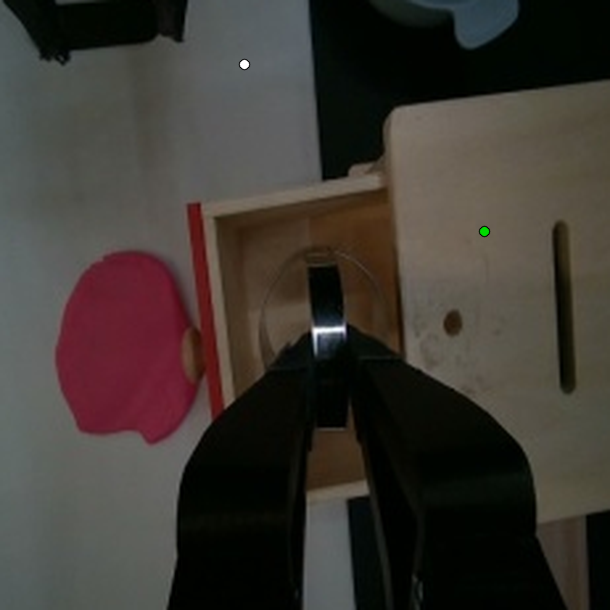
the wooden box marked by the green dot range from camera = 0.174 m
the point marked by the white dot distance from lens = 0.255 m
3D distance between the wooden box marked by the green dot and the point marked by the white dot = 0.165 m
